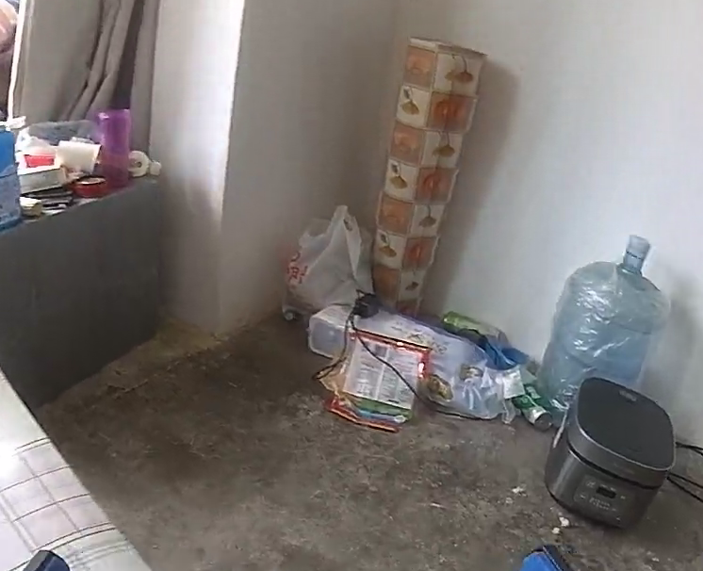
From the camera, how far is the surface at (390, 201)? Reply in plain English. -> The surface at (390, 201) has a depth from the camera of 1.524 metres.
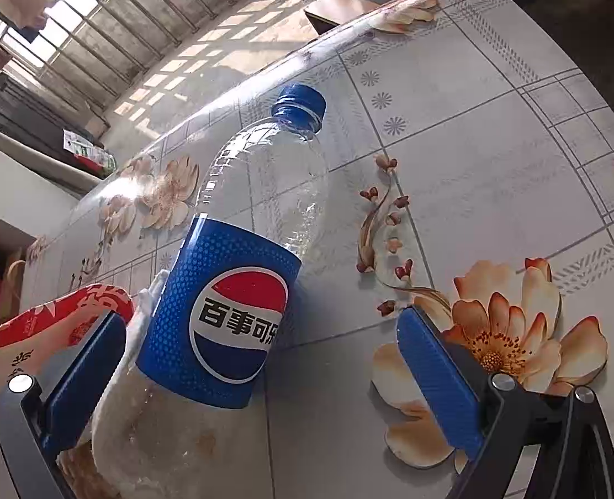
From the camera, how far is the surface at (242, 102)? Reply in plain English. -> The surface at (242, 102) has a depth from the camera of 0.274 metres.
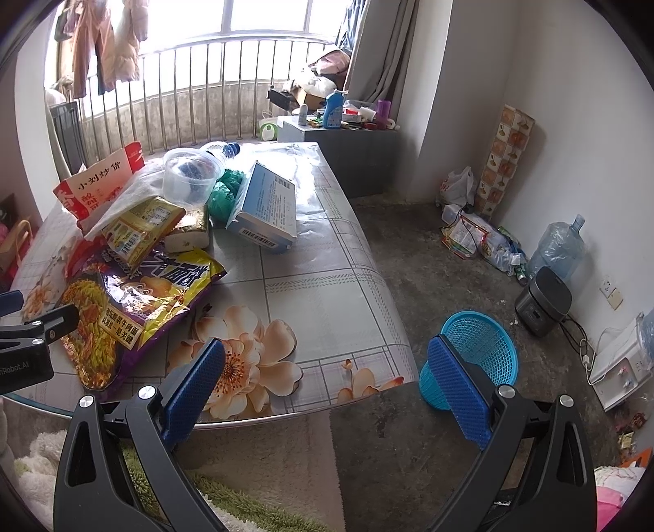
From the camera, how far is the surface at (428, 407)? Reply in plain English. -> The surface at (428, 407) has a depth from the camera of 0.612 metres.
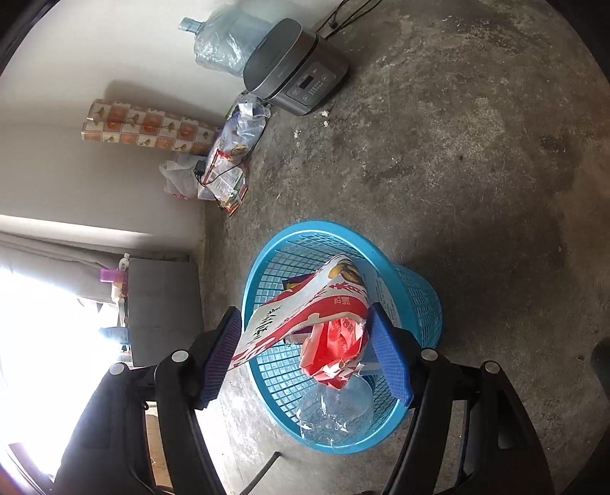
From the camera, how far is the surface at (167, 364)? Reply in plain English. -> The surface at (167, 364) has a depth from the camera of 0.068 metres.
